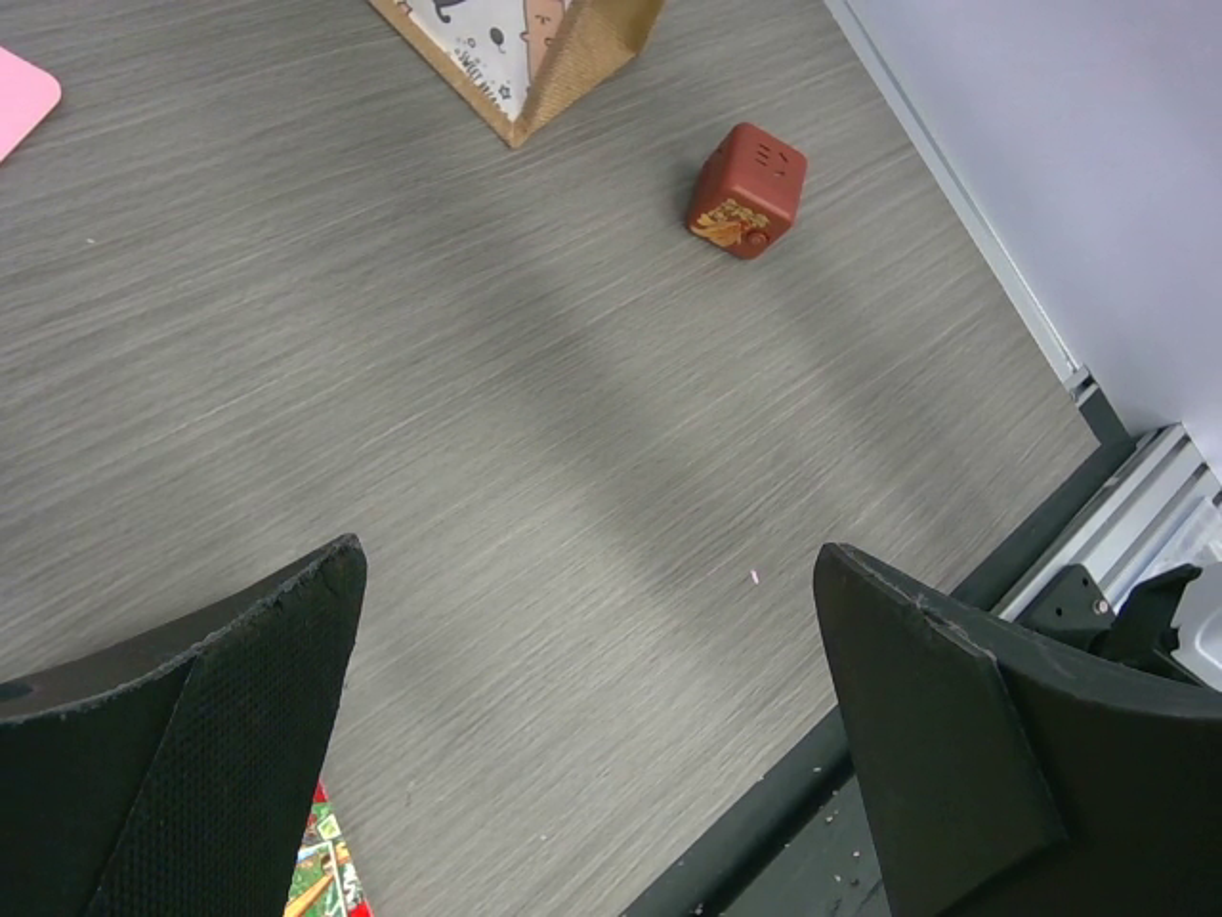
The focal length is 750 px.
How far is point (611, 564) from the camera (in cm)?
43.3
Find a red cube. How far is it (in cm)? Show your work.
Pixel: (749, 186)
Endpoints: (722, 248), (776, 138)
Span in pixels = sqrt((776 - 722)^2 + (248 - 138)^2) = 123 px
True span: about 7.6 cm
Depth = focal length * true span / span in pixels = 750 * 7.6 / 123 = 46.3 cm
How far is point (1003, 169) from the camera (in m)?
0.678
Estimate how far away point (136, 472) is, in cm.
35.3
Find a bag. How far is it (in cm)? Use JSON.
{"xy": [520, 58], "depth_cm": 45.3}
